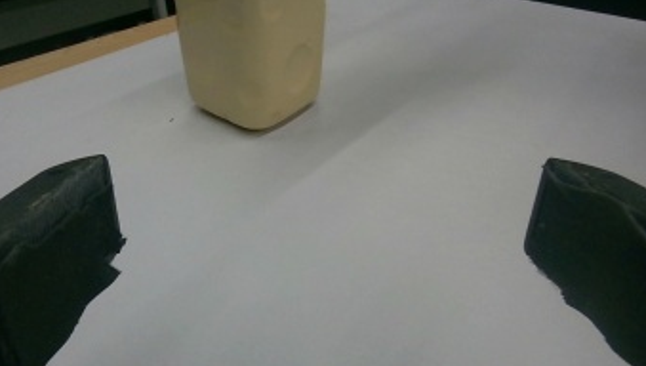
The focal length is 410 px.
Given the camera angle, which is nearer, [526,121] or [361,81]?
[526,121]

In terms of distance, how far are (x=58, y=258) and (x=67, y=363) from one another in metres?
0.121

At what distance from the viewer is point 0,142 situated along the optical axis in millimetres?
265

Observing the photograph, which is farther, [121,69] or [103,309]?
[121,69]

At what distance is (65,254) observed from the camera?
6.8cm

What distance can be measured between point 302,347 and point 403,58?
12.36 inches

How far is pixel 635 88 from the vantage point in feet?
1.245

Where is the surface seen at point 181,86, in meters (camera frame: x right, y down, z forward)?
(-0.119, -0.081, 0.340)

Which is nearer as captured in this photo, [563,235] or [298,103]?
[563,235]

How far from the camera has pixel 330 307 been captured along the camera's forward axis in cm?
18.6

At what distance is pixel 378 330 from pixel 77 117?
0.863ft

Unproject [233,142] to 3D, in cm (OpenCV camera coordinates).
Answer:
(-6.2, -2.8, 28.2)

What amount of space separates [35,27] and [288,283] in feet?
5.399

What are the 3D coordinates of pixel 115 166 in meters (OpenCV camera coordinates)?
(-0.132, -0.010, 0.253)

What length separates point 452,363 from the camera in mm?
170

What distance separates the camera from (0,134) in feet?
0.891

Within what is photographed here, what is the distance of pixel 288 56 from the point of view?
26.5 centimetres

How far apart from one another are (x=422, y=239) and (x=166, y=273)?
5.18 inches

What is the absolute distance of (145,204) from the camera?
22.7 cm

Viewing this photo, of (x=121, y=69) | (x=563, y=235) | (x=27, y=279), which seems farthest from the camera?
(x=121, y=69)

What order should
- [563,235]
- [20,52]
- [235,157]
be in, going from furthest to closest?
[20,52], [235,157], [563,235]

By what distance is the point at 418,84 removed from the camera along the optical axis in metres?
0.365

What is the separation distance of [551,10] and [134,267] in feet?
1.855
